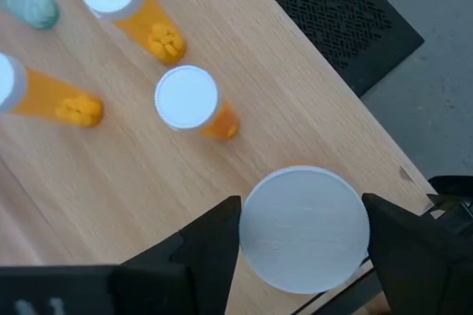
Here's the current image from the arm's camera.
Q: I'm about to grab the white cap @ column 304, row 226. How wide is it? Round it. Don't use digits.
A: Four centimetres
Q: What's the 3D distance the translucent orange bottle @ column 28, row 94 to the white cap @ column 304, row 226? Round it. Don't use digits.
A: Fourteen centimetres
